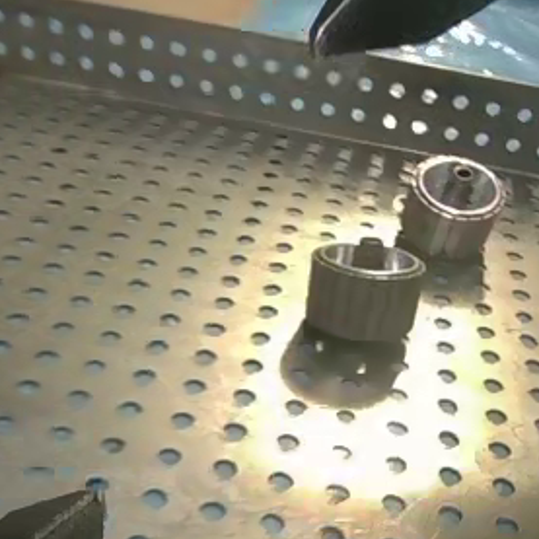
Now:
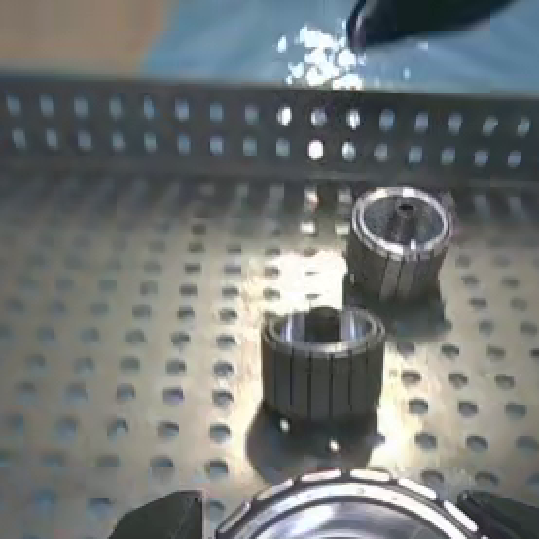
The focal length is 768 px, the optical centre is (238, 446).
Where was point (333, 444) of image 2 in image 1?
[361, 369]
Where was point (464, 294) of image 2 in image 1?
[505, 265]
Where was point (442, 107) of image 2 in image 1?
[513, 100]
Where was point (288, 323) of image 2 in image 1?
[339, 251]
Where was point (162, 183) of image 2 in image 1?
[242, 130]
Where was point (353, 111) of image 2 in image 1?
[429, 90]
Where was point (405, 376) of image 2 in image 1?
[437, 322]
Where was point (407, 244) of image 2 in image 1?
[460, 207]
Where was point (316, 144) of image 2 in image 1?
[390, 117]
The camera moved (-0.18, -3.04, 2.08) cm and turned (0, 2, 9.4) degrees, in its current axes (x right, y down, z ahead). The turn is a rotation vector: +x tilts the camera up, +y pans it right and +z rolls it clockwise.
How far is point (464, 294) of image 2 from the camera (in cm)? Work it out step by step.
Match in image 1: (505, 265)
Lens distortion: small
Without the rotation = (505, 265) rotated by (0, -2, -9.4) degrees = (443, 228)
Parallax in y = 228 - 294 = -66 px
Pixels from centre = 228 - 446 = -218 px
Depth = (focal length × move down - pixels from centre × move ahead) / parallax = (768 × (-3.04) - (-218) × 2.08) / (-66) = (-2334.72 - (-453.44)) / (-66) = -1881.28 / (-66) = 28.5 cm
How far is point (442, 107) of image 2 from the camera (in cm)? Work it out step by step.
Match in image 1: (513, 100)
Lens distortion: too large to triangulate
Depth ≈ 33.6 cm
